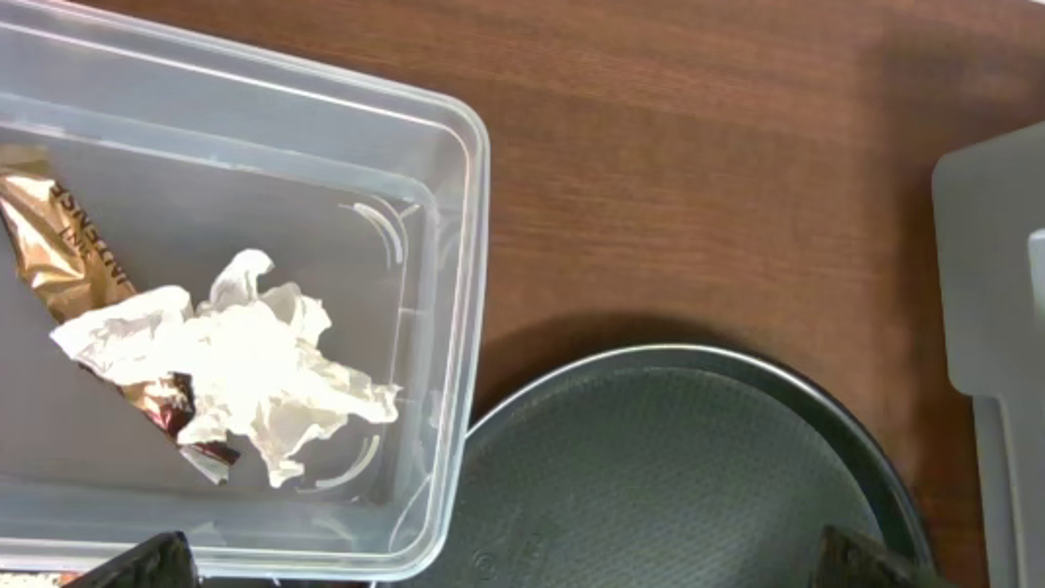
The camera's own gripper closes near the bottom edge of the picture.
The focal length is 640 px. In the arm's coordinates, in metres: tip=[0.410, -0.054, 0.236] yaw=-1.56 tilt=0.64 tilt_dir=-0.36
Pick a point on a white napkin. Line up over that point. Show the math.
White napkin: pixel (280, 395)
Where the gripper would land: (384, 465)
Gap right in the picture ≈ -0.050 m
Gap up in the picture ≈ 0.033 m
Picture right, in the arm's axes = (cos(yaw), sin(yaw)) = (cos(-1.56), sin(-1.56)) = (0.011, -1.000)
Picture up, in the arm's axes = (-sin(yaw), cos(yaw)) = (1.000, 0.011)
Move = gap right · picture right + gap up · picture up = -0.050 · (0.011, -1.000) + 0.033 · (1.000, 0.011) = (0.032, 0.050) m
Target = tip + move = (0.410, -0.054) + (0.032, 0.050) = (0.442, -0.004) m
Length of the move = √(0.032² + 0.050²) = 0.059 m
Lined up to begin with (within 0.02 m)? 0.059 ≥ 0.02, so no
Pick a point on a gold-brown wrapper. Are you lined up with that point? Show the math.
Gold-brown wrapper: pixel (71, 272)
Where the gripper would land: (384, 465)
Gap right in the picture ≈ -0.143 m
Gap up in the picture ≈ 0.087 m
Picture right, in the arm's axes = (cos(yaw), sin(yaw)) = (cos(-1.56), sin(-1.56)) = (0.011, -1.000)
Picture up, in the arm's axes = (-sin(yaw), cos(yaw)) = (1.000, 0.011)
Move = gap right · picture right + gap up · picture up = -0.143 · (0.011, -1.000) + 0.087 · (1.000, 0.011) = (0.085, 0.144) m
Target = tip + move = (0.410, -0.054) + (0.085, 0.144) = (0.495, 0.090) m
Length of the move = √(0.085² + 0.144²) = 0.167 m
Lined up (within 0.02 m)? 0.167 ≥ 0.02, so no
